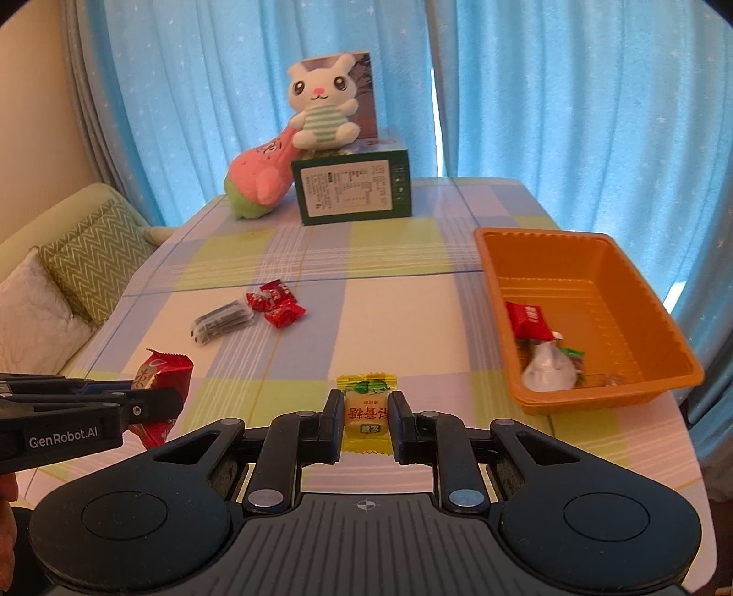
**Would you say the point at 290,147 lies more than 40 in from where the camera is?**
no

**quick check: the point at 598,198 or the point at 122,415 closer to cam?**
the point at 122,415

**I want the one farther from the camera, the point at 96,436 or the point at 538,331.**
the point at 538,331

**How far from the camera would you say the point at 648,317 is?**
approximately 11.5 in

